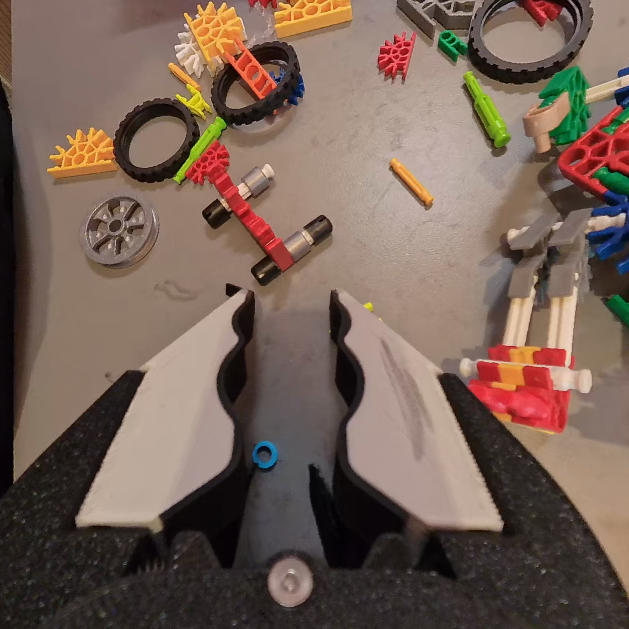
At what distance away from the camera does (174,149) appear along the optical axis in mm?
195

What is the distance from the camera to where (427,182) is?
16.6 cm

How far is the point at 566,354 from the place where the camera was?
11.4 cm

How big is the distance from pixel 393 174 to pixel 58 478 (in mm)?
159

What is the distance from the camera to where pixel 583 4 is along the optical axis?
0.546 feet

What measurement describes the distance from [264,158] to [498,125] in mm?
99

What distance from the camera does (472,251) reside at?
0.508ft

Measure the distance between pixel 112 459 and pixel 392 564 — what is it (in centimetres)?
5.2

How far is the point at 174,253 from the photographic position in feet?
0.58

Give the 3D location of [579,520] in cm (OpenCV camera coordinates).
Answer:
(4.4, 3.4, 6.4)

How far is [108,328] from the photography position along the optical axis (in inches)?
6.74

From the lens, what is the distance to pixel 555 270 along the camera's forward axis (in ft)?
0.40

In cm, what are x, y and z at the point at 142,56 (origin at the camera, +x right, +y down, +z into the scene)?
(-9.7, -14.2, 21.7)

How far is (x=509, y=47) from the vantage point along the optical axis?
17.8 cm

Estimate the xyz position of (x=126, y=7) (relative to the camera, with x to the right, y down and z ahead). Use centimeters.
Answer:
(-11.2, -18.0, 23.1)

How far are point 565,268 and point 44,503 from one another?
5.58 inches
